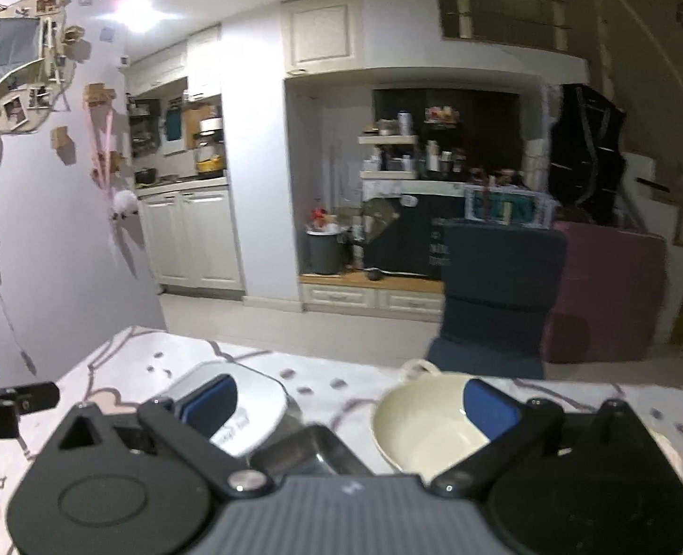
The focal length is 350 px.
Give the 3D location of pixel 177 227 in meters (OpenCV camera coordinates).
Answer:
(-1.266, -0.397, 2.484)

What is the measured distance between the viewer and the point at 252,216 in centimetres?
223.6

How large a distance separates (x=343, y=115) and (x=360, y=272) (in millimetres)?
1104

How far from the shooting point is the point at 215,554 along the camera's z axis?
3.6 cm

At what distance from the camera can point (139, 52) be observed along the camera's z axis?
1950 millimetres

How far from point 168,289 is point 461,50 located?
280.7 centimetres

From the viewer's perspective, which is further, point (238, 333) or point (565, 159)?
point (238, 333)

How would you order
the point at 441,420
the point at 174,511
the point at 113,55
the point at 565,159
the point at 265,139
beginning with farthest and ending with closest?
the point at 265,139
the point at 565,159
the point at 113,55
the point at 441,420
the point at 174,511

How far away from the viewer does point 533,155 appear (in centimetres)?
168.0

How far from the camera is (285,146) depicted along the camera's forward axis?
1.98 metres

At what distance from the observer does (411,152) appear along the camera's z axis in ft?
6.48

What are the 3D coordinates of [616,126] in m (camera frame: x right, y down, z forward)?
(1.491, -0.870, 1.347)

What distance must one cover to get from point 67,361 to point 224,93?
1.83 m

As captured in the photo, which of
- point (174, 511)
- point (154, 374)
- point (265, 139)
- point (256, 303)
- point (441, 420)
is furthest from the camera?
point (256, 303)

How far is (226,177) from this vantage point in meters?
2.21

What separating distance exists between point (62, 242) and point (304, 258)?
65.56 inches

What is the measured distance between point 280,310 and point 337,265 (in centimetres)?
50.6

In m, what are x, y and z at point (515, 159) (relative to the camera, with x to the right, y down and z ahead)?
(1.129, -0.792, 2.006)

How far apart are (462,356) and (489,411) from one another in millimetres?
1104

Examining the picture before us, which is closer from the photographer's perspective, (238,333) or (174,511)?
(174,511)

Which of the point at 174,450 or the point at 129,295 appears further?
the point at 129,295

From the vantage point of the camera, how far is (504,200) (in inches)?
70.46

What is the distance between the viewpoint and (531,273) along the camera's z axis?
1.04 meters
